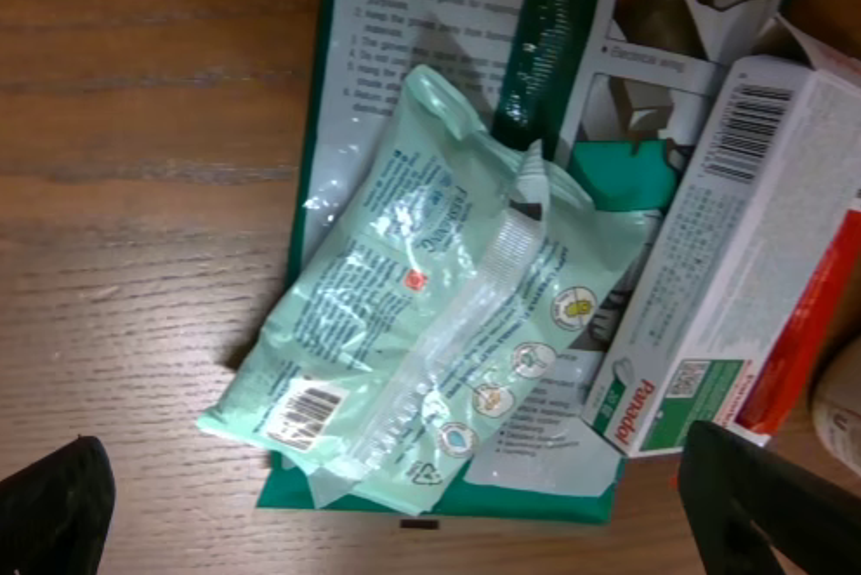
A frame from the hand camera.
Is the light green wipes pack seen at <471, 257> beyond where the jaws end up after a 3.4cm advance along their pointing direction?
yes
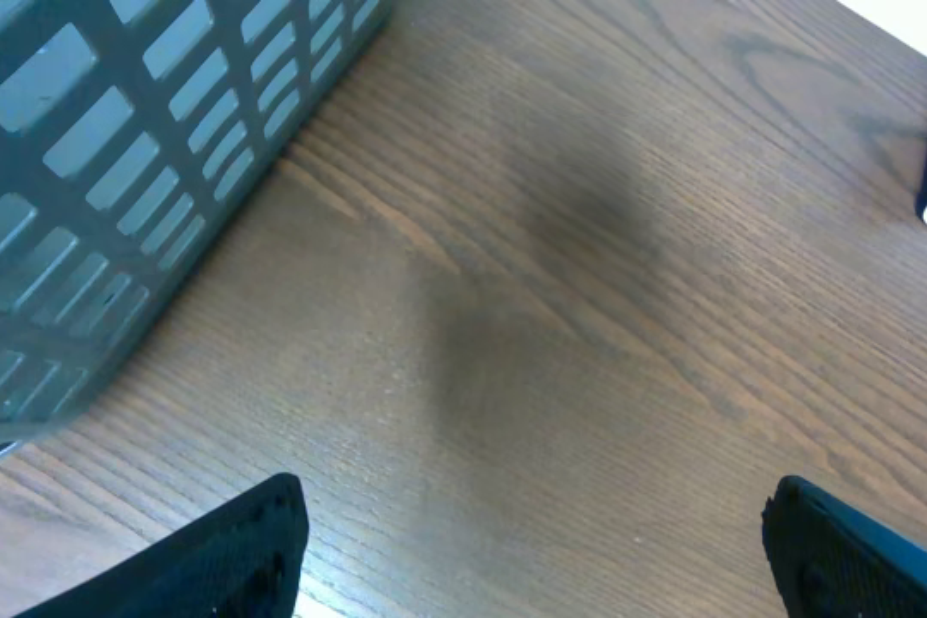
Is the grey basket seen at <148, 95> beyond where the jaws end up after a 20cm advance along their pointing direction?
no
